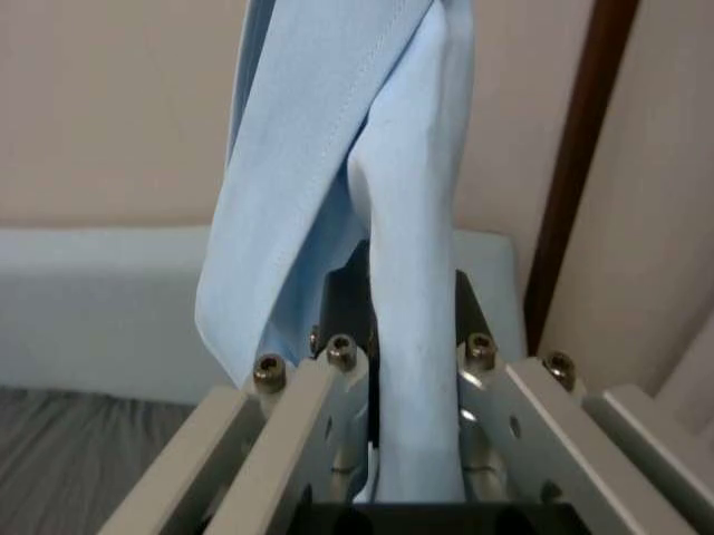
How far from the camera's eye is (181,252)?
81.2 cm

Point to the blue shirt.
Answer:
[369, 223]

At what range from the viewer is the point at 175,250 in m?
0.814

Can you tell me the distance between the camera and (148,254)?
0.822 m
